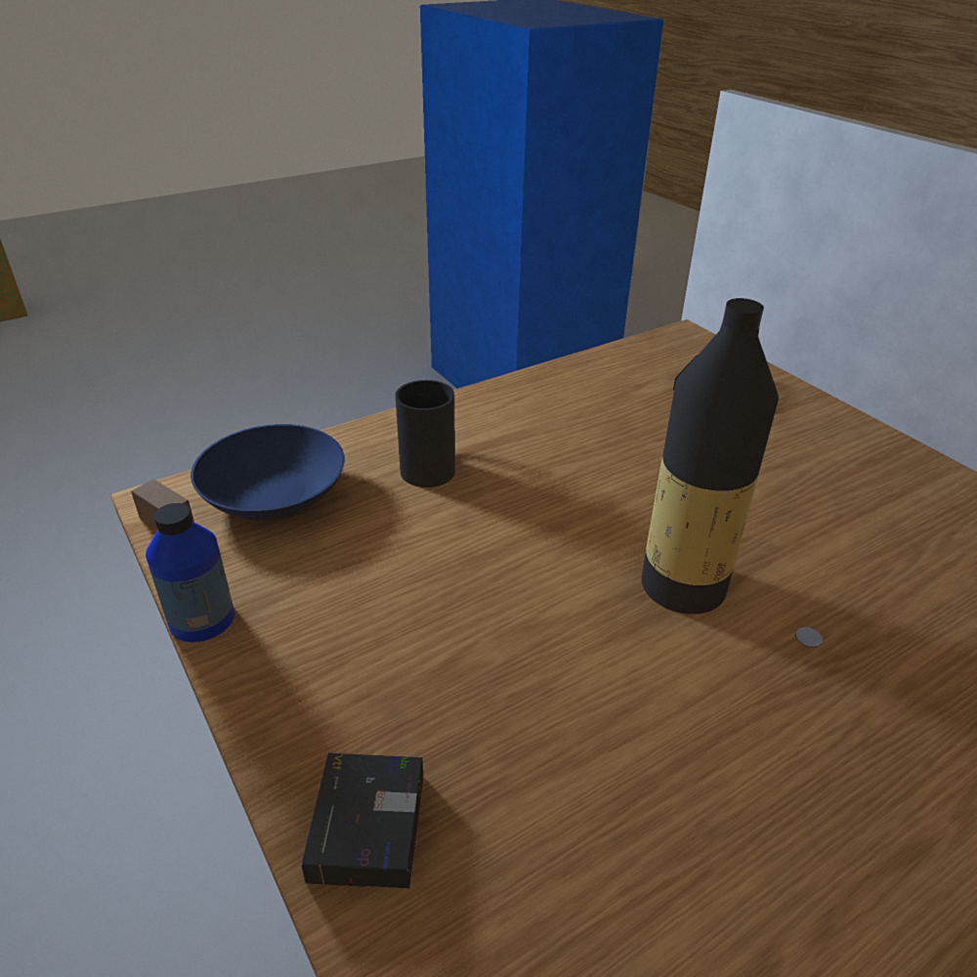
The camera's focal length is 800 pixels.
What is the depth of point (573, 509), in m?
0.936
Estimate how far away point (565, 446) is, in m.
1.040
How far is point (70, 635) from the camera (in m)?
2.004
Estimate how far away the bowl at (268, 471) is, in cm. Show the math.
Actual size ≈ 16.9 cm
Opposite edges: (191, 471), (341, 471)
Size in the image = 341 - 191 = 150 px
Distance from the camera = focal length × actual size / size in the image = 800 × 16.9 / 150 = 90.1 cm
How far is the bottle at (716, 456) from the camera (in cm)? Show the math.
Actual size ≈ 8.5 cm
Opposite edges: (664, 442), (759, 468)
Size in the image = √((759 - 664)² + (468 - 442)²) = 98 px
Distance from the camera = focal length × actual size / size in the image = 800 × 8.5 / 98 = 69.4 cm
